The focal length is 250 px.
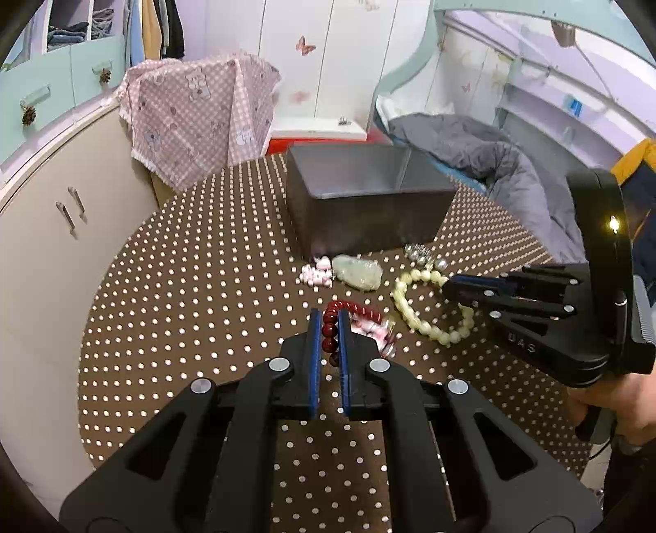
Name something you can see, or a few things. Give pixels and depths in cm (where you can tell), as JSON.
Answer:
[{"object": "dark grey open box", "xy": [360, 197], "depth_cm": 17.8}, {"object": "red bead bracelet", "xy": [330, 328]}, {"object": "round brown dotted table", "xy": [184, 287], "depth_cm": 17.9}, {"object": "pink dotted cloth", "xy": [192, 119], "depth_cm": 73.2}, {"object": "beige cabinet", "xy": [61, 229]}]

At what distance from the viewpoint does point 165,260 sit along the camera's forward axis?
194 mm

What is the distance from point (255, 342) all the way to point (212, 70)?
2.973 ft

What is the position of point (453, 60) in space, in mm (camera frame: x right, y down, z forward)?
(884, -1377, 1245)

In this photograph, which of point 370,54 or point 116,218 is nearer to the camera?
point 116,218

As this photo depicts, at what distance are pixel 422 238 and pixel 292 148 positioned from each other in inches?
6.05

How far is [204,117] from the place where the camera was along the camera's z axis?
73.9 centimetres

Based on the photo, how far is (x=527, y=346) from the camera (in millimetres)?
96

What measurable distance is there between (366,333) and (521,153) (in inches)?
43.47

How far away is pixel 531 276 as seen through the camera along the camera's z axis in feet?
0.52

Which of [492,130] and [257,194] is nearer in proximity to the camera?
[257,194]

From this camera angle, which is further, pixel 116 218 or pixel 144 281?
pixel 116 218

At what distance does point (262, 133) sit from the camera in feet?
3.78

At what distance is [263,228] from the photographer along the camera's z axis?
238 mm

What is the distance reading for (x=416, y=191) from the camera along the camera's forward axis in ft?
0.63

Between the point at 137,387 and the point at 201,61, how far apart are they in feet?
3.60

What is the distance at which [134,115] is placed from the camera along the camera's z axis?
2.016 ft

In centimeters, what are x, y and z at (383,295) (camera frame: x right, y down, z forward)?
(4.3, 3.4, 20.1)
